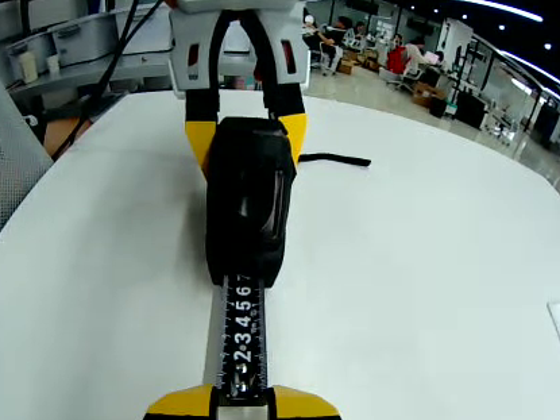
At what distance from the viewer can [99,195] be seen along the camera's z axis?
220 mm

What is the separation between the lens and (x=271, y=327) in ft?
0.501

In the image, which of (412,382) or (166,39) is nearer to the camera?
(412,382)

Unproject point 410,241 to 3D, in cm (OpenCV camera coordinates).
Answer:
(11.6, 2.4, 23.3)

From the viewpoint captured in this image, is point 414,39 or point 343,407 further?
point 414,39

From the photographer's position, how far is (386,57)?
4.351m

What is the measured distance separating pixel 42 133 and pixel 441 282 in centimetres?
123.3

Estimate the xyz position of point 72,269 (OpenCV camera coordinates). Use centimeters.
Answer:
(-14.3, 3.7, 15.7)

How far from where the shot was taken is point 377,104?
3.125 meters

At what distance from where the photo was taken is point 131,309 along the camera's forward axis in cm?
14.4

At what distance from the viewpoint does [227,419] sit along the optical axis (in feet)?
0.355

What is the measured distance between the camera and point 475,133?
11.672ft

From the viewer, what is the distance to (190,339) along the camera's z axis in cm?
13.8

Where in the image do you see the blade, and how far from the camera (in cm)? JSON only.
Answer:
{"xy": [242, 331], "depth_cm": 13.0}

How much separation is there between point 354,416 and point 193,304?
112 millimetres

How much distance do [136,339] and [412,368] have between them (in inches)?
6.49

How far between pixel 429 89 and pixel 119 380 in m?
4.626

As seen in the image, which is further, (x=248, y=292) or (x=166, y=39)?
(x=166, y=39)
